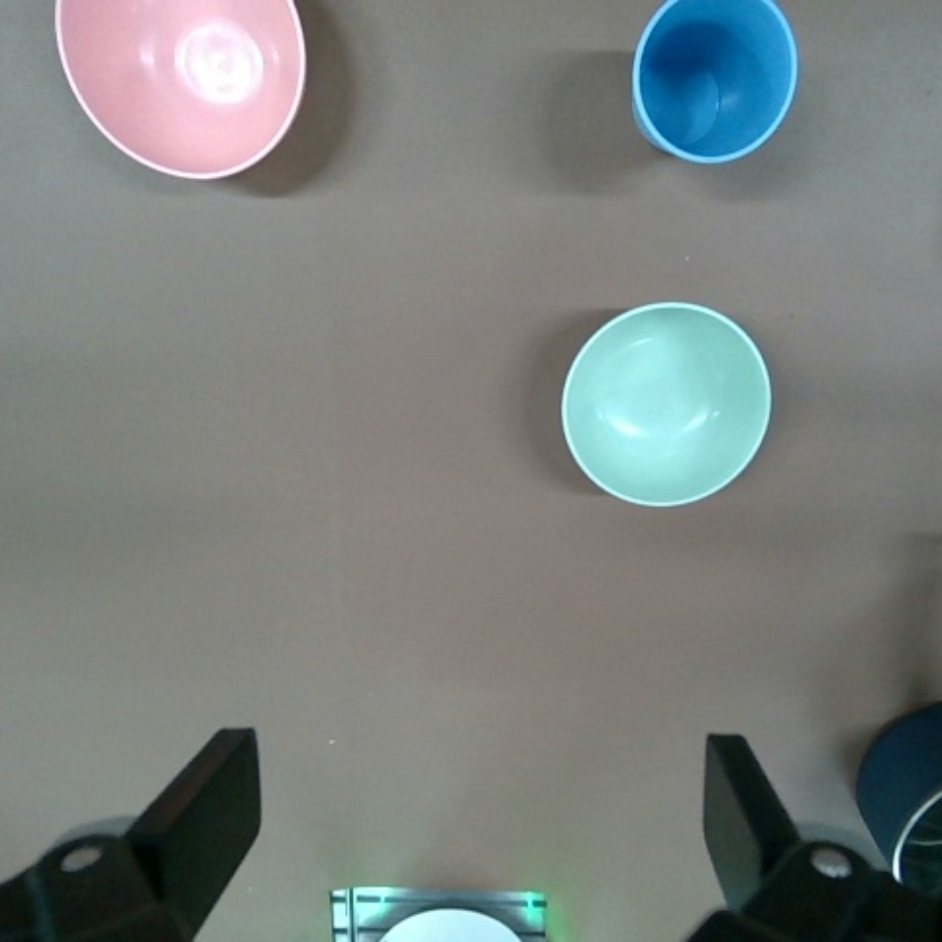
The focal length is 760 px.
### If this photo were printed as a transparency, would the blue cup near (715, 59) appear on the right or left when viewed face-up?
Right.

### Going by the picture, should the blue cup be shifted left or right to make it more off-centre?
Right.

